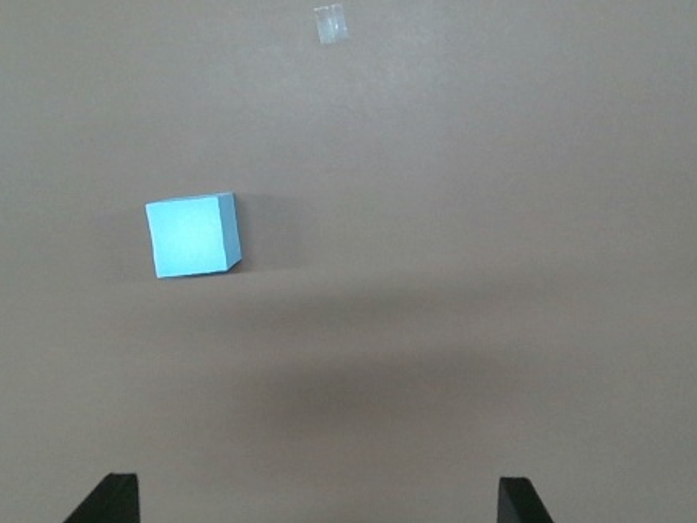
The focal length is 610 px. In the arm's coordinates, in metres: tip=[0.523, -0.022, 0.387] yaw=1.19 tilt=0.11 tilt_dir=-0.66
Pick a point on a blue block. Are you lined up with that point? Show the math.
Blue block: at (192, 228)
Where the gripper would land: (361, 244)
Error right in the picture: about -0.133 m
Error up in the picture: about 0.024 m
Picture right, in the arm's axes = (cos(yaw), sin(yaw)) = (cos(1.19), sin(1.19)) = (0.372, 0.928)
Picture up, in the arm's axes = (-sin(yaw), cos(yaw)) = (-0.928, 0.372)
Move = error right * picture right + error up * picture up = -0.133 * (0.372, 0.928) + 0.024 * (-0.928, 0.372) = (-0.072, -0.114) m
Goal = tip + move = (0.523, -0.022) + (-0.072, -0.114) = (0.451, -0.136) m
Distance to move = sqrt((-0.072)^2 + (-0.114)^2) = 0.135 m
Lined up (within 0.02 m)? 0.135 >= 0.02, so no
